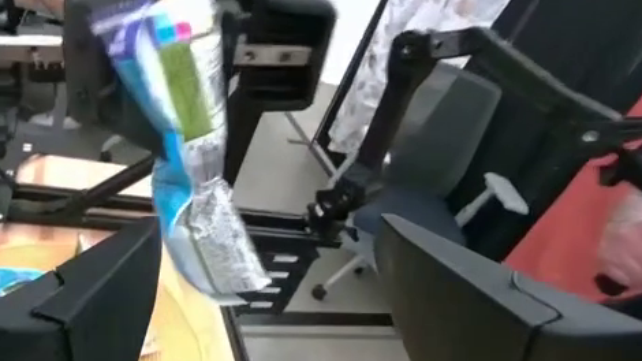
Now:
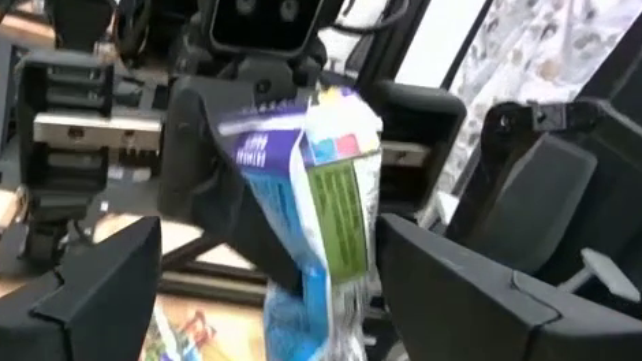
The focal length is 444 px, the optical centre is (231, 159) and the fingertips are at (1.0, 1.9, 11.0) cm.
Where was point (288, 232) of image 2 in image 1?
[149, 106]
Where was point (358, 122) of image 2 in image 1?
[195, 10]
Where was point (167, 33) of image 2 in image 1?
out of view
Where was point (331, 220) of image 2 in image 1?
[178, 90]
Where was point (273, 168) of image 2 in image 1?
[130, 52]
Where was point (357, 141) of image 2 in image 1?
[195, 24]
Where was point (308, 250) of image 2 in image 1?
[163, 117]
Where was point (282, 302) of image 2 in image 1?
[157, 168]
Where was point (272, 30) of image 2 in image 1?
out of view
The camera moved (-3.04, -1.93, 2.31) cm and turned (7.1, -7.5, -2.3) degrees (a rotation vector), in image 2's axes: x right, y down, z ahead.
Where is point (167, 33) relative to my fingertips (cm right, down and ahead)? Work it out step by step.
In image 1: out of view, so can't triangulate
Depth ~ 26.6 cm
Right of the camera = (x - centre x) * depth / focal length = (167 - 231) * 26.6 / 444 = -3.8 cm
Down from the camera = (y - centre y) * depth / focal length = (33 - 159) * 26.6 / 444 = -7.5 cm
From the fingertips = (right, down, depth) - fingertips = (-3.8, -7.5, 26.6) - (1.0, 1.9, 11.0) = (-4.8, -9.4, 15.6) cm
Between the fingers? no
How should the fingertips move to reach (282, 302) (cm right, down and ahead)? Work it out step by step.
In image 1: (157, 168)
Lens distortion: small
Without the rotation = (157, 168) rotated by (-7.1, 7.5, 2.3) degrees = (214, 221)
Parallax in y = 221 - 302 = -81 px
Pixels from centre = 221 - 159 = 62 px
Depth = (focal length * move down - pixels from centre * move ahead) / parallax = (444 * (-1.93) - 62 * 2.31) / (-81) = (-856.92 - 143.22) / (-81) = -1000.14 / (-81) = 12.3 cm
Right of the camera = (x - centre x) * depth / focal length = (282 - 231) * 12.3 / 444 = 1.4 cm
Down from the camera = (y - centre y) * depth / focal length = (302 - 159) * 12.3 / 444 = 4.0 cm
From the fingertips = (right, down, depth) - fingertips = (1.4, 4.0, 12.3) - (1.0, 1.9, 11.0) = (0.4, 2.1, 1.3) cm
Between the fingers? no
